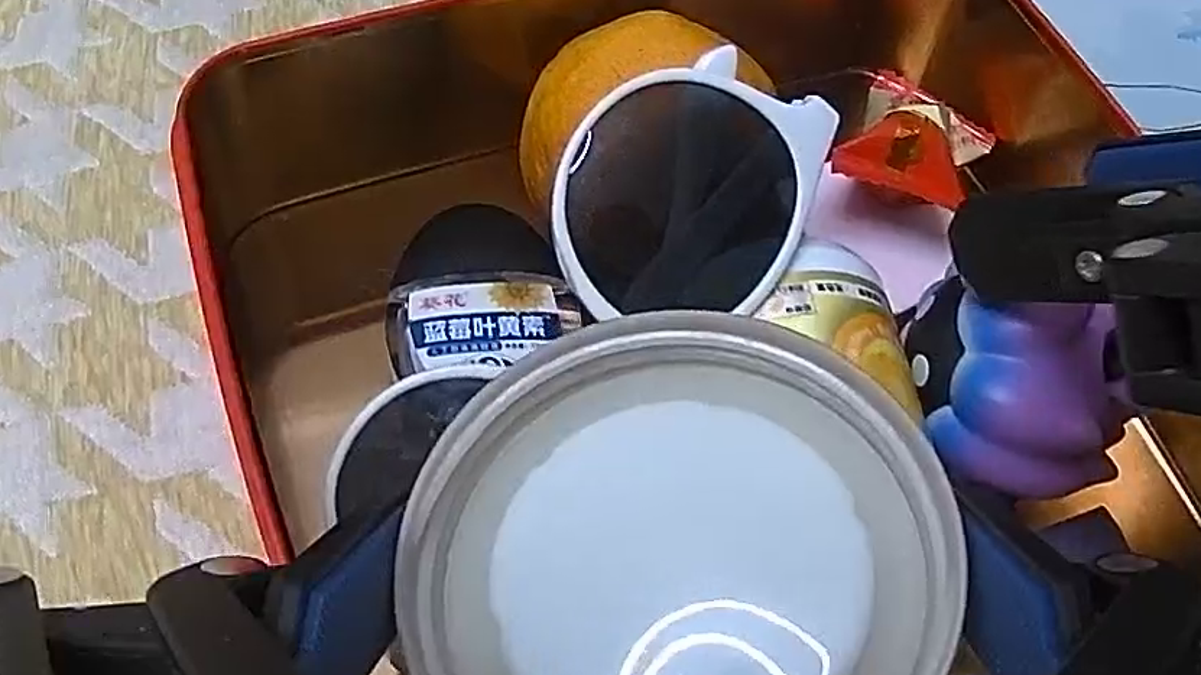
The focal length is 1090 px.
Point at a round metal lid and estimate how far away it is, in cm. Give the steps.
Position in the image: (682, 564)
Edge pixels: (396, 568), (965, 557)
Size in pixels = √((965 - 396)² + (568 - 557)²) = 569 px
True size ≈ 6.9 cm
Distance = focal length × true size / size in pixels = 1090 × 6.9 / 569 = 13.2 cm
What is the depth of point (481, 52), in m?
0.22
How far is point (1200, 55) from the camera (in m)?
0.35
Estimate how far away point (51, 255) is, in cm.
22.7
